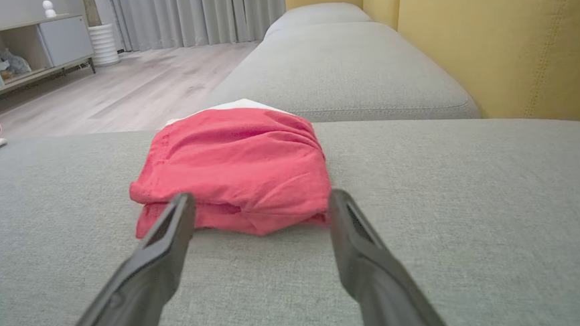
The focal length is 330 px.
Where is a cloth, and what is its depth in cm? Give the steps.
Pixel: (237, 156)
Edges: (140, 174), (326, 169)
Span in pixels = √((326 - 140)² + (174 - 169)²) = 186 px
Actual span ≈ 15.8 cm
Depth = focal length · actual span / span in pixels = 330 · 15.8 / 186 = 28.0 cm
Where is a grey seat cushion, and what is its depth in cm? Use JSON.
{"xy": [526, 209], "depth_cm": 24.8}
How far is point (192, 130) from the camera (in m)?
0.315
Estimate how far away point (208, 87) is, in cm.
211.3
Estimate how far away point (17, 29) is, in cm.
237.7
